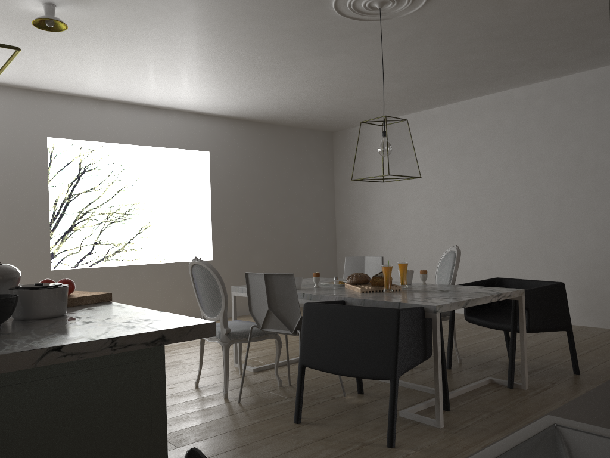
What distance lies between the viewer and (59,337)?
120 cm

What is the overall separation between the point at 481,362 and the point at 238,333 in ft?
5.81

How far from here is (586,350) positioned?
3.99 m

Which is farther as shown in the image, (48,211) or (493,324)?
(48,211)

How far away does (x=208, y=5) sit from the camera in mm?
3263

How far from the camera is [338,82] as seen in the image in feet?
16.4

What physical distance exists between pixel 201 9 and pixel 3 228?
2.85 meters

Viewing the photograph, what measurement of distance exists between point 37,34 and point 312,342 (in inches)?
112

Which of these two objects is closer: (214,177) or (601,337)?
(601,337)

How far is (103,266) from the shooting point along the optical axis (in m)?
5.46

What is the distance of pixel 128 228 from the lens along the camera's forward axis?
5902mm

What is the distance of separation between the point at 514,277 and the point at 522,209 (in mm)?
711

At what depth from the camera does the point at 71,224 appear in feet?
18.1

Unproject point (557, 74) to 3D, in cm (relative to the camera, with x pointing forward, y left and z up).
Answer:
(497, -237, 145)

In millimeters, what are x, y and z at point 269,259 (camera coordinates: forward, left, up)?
(6665, 447, -387)

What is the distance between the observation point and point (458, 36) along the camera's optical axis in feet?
12.8

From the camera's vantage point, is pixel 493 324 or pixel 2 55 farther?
pixel 2 55

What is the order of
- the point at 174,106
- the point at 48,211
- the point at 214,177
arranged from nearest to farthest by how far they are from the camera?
the point at 48,211 → the point at 174,106 → the point at 214,177

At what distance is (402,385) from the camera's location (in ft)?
10.5

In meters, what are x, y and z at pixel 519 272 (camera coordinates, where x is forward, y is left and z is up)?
(5.42, -2.20, -0.45)

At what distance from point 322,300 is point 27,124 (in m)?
3.49

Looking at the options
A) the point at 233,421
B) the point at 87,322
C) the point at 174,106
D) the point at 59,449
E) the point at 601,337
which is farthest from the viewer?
the point at 174,106

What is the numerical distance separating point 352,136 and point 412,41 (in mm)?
3193
